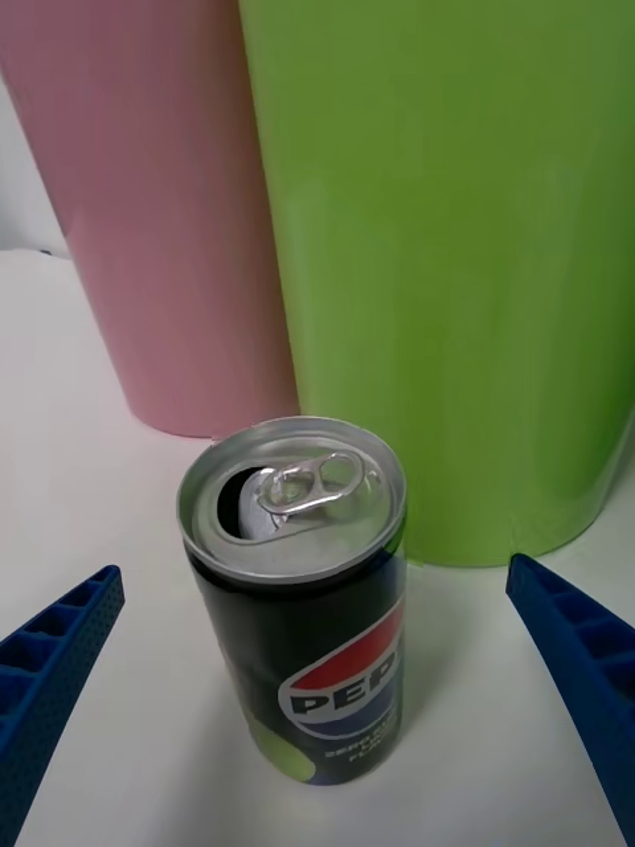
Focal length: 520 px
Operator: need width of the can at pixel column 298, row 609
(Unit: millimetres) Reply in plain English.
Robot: 47 mm
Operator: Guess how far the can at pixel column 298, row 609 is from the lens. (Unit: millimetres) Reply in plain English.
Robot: Somewhere near 102 mm.
